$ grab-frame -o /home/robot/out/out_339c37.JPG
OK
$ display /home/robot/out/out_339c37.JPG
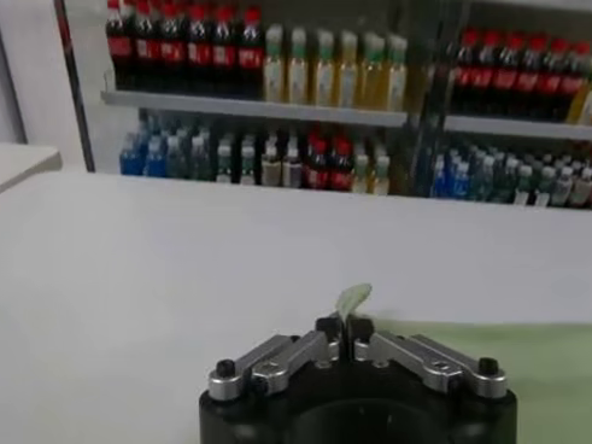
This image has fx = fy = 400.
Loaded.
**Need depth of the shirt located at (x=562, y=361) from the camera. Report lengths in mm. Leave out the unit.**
239

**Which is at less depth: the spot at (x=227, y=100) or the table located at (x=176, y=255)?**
table located at (x=176, y=255)

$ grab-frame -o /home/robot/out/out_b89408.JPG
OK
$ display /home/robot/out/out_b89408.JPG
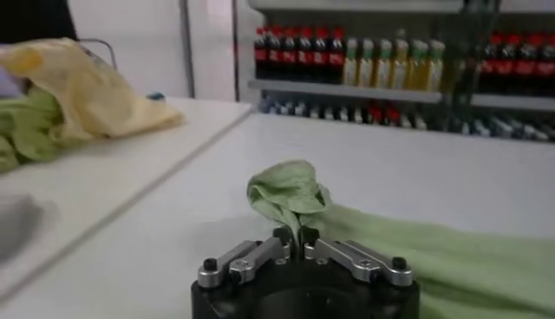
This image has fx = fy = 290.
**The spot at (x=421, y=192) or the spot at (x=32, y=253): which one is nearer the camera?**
spot at (x=32, y=253)

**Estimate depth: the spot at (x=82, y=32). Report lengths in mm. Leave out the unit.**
2213

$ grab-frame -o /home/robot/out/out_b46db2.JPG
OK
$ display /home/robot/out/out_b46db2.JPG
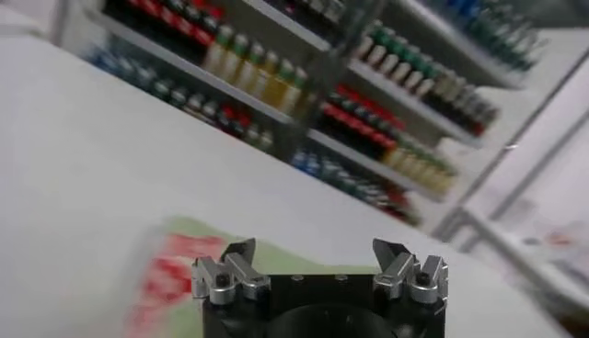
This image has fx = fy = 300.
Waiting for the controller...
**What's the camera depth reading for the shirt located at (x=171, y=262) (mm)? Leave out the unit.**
255

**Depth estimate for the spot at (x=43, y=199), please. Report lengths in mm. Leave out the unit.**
238

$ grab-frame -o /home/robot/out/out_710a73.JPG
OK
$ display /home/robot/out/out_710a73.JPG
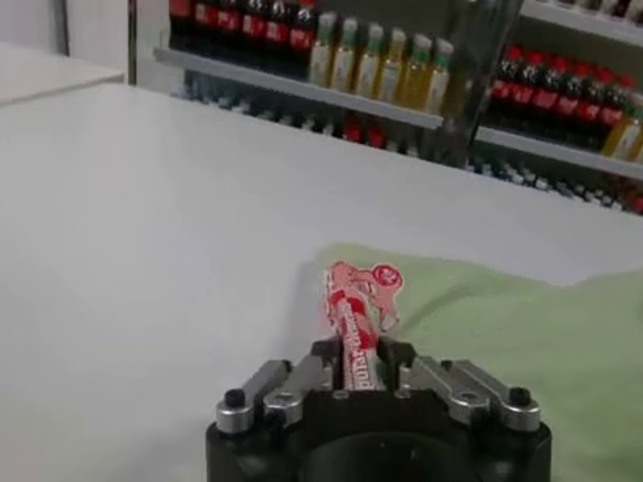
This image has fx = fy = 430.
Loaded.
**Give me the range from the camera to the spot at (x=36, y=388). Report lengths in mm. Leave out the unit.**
169

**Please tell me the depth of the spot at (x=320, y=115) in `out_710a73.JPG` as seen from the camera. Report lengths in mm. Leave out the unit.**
1474

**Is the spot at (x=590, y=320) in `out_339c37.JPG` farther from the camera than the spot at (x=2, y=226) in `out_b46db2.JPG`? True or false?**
true

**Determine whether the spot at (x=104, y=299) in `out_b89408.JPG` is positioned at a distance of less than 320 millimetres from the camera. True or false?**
true

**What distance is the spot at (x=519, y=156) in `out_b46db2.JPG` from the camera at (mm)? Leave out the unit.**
2319

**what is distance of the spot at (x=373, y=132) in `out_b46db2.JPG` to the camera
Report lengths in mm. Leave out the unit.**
1492

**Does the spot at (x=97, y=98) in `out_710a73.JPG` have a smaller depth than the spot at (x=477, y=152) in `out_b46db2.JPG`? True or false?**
true

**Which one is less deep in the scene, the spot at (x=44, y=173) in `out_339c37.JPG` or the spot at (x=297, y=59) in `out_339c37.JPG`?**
spot at (x=44, y=173) in `out_339c37.JPG`

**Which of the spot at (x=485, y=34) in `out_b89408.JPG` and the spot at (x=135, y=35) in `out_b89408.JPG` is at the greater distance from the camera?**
spot at (x=135, y=35) in `out_b89408.JPG`

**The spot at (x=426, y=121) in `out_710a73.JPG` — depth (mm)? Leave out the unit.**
1300

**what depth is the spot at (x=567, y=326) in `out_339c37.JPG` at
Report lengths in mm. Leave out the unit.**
267

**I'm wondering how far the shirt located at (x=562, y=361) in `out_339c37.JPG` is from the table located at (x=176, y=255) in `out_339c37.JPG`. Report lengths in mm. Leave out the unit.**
280

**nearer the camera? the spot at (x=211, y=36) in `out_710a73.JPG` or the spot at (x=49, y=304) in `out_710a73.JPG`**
spot at (x=49, y=304) in `out_710a73.JPG`

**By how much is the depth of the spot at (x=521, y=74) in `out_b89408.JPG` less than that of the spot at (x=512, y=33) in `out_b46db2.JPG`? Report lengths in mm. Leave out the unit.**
287

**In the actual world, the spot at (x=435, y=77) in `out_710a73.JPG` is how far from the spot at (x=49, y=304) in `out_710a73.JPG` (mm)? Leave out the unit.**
1269

